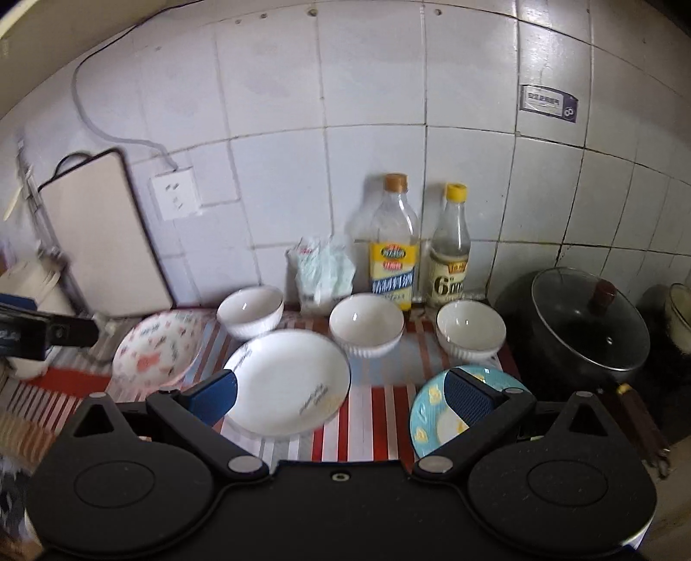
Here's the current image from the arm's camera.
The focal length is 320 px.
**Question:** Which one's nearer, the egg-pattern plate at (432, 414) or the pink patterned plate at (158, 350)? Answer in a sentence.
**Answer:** Between the egg-pattern plate at (432, 414) and the pink patterned plate at (158, 350), the one closer to the camera is the egg-pattern plate.

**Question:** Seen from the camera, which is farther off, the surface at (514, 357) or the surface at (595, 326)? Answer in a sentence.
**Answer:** Of the surface at (514, 357) and the surface at (595, 326), the more remote from the camera is the surface at (514, 357).

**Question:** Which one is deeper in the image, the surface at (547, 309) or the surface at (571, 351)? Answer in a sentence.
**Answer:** Out of the surface at (571, 351) and the surface at (547, 309), the one further from the camera is the surface at (547, 309).

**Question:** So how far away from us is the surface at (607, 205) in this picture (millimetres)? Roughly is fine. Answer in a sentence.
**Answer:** Measured from the camera, the surface at (607, 205) is 456 millimetres away.

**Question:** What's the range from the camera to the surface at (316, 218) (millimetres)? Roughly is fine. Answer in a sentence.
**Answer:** The surface at (316, 218) lies at roughly 528 millimetres from the camera.

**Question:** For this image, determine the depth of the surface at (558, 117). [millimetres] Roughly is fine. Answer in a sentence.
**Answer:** From the lens, the surface at (558, 117) is about 374 millimetres away.

